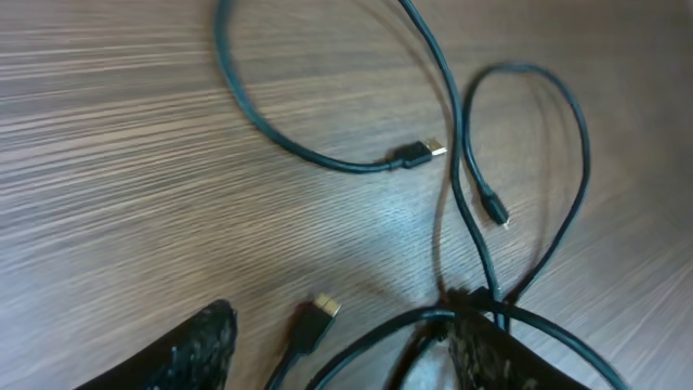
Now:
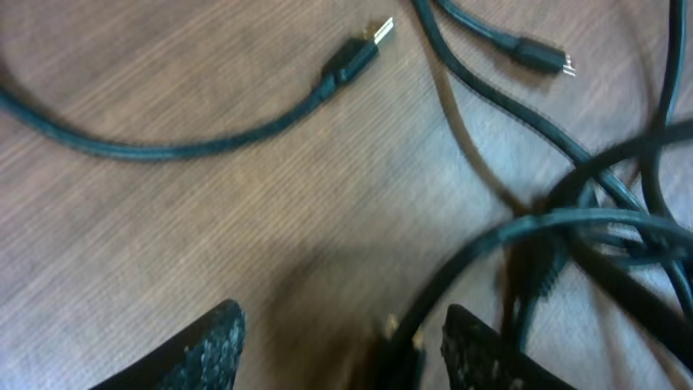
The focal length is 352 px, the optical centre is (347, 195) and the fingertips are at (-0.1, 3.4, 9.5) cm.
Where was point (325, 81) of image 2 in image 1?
[397, 159]
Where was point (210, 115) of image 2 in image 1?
[324, 138]
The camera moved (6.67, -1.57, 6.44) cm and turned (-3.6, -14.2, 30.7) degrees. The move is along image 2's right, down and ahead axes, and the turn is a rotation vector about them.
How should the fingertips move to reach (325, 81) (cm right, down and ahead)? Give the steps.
In image 1: (397, 159)
Lens distortion: small
Corrected for the turn = (397, 159) rotated by (3.6, 14.2, -30.7) degrees = (454, 89)
Disparity in x = 454 - 325 = 129 px
Pixels from centre = 454 - 347 = 107 px
Depth = (focal length * move right - pixels from centre * move ahead) / disparity = (352 * 6.67 - 107 * 6.44) / 129 = (2347.84 - 689.08) / 129 = 1658.76 / 129 = 12.9 cm
Right of the camera = (x - centre x) * depth / focal length = (325 - 347) * 12.9 / 352 = -0.8 cm
Down from the camera = (y - centre y) * depth / focal length = (81 - 195) * 12.9 / 352 = -4.2 cm
From the fingertips = (right, down, depth) - fingertips = (-0.8, -4.2, 12.9) - (-0.1, 3.4, 9.5) = (-0.7, -7.6, 3.4) cm
Between the fingers? no
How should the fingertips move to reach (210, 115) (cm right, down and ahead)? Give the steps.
In image 1: (324, 138)
Lens distortion: small
Corrected for the turn = (324, 138) rotated by (3.6, 14.2, -30.7) degrees = (376, 113)
Disparity in x = 376 - 210 = 166 px
Pixels from centre = 376 - 347 = 29 px
Depth = (focal length * move right - pixels from centre * move ahead) / disparity = (352 * 6.67 - 29 * 6.44) / 166 = (2347.84 - 186.76) / 166 = 2161.08 / 166 = 13.0 cm
Right of the camera = (x - centre x) * depth / focal length = (210 - 347) * 13.0 / 352 = -5.1 cm
Down from the camera = (y - centre y) * depth / focal length = (115 - 195) * 13.0 / 352 = -3.0 cm
From the fingertips = (right, down, depth) - fingertips = (-5.1, -3.0, 13.0) - (-0.1, 3.4, 9.5) = (-5.0, -6.4, 3.5) cm
Between the fingers? no
